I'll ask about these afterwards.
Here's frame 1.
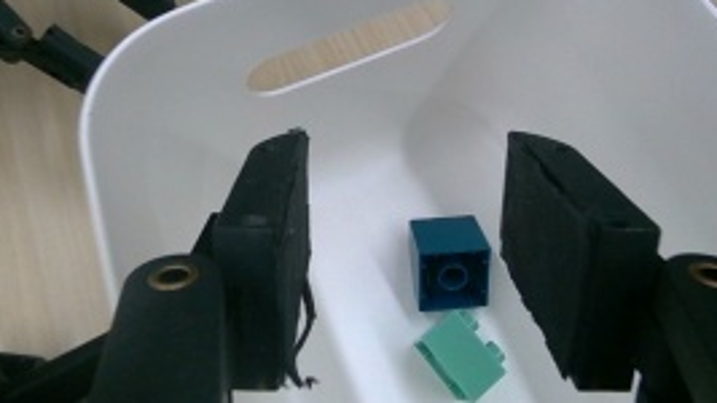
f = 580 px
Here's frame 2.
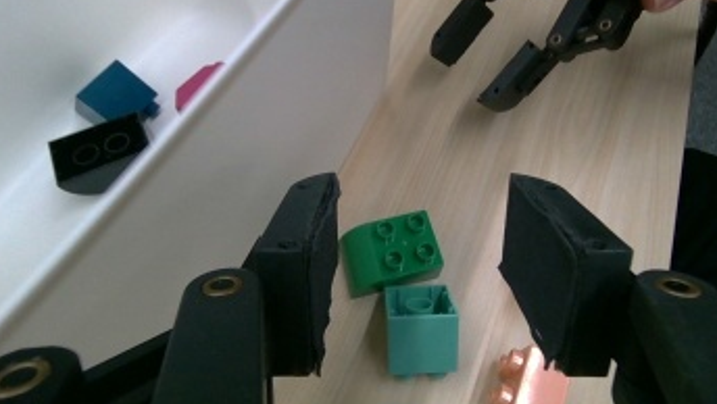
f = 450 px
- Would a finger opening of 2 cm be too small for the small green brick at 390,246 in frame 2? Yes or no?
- Yes.
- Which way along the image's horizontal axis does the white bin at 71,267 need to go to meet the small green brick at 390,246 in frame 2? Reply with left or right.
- Right.
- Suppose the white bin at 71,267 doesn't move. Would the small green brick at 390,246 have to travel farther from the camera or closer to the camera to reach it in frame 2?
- Closer.
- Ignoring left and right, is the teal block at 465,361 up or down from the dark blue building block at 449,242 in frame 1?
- Down.
